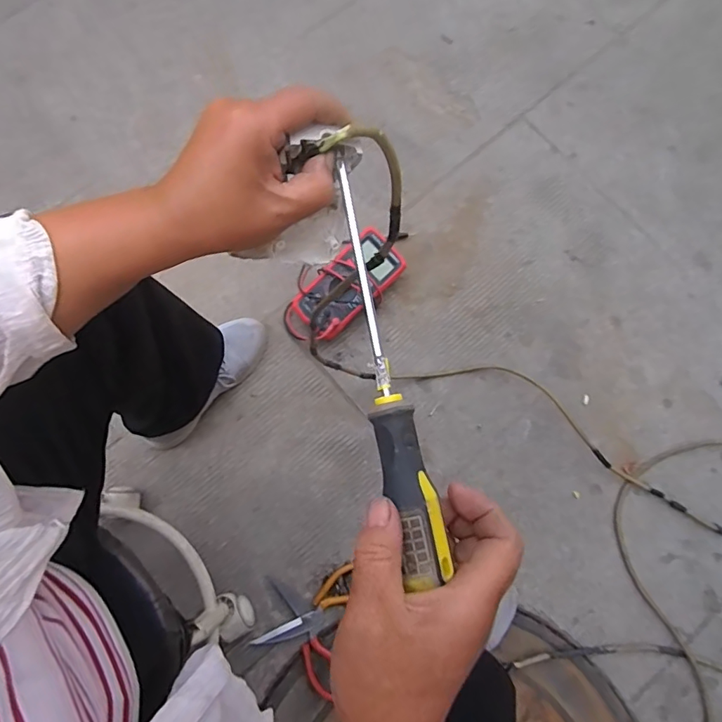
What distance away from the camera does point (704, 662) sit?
0.717 meters

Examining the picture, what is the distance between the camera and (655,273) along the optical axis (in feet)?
2.814

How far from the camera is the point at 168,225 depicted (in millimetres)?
283

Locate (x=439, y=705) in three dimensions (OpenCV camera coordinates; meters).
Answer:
(0.035, 0.156, 0.221)

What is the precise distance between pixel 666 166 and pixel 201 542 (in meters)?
1.045

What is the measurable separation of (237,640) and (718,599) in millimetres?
722

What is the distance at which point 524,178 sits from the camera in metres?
0.899

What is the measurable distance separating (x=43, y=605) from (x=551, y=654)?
2.198ft

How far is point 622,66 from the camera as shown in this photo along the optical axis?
97.2 centimetres

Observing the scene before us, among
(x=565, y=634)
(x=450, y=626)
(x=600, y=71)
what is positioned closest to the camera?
(x=450, y=626)

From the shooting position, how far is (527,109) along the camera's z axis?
0.927m

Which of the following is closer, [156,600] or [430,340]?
[156,600]

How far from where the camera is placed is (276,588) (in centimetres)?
74.1

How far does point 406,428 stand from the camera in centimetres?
26.7

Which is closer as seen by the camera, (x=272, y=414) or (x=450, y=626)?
(x=450, y=626)

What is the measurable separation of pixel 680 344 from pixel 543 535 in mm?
406

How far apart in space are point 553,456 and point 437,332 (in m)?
0.274

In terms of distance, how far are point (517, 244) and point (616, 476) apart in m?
0.420

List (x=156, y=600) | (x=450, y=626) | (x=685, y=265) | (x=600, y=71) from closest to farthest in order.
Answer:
(x=450, y=626), (x=156, y=600), (x=685, y=265), (x=600, y=71)

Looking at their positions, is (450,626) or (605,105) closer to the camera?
(450,626)

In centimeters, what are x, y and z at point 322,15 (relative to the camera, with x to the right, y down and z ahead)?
(-7.8, -69.5, 98.1)

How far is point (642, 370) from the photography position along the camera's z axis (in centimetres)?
81.8

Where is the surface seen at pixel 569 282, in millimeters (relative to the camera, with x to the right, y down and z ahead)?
(365, -137, 853)
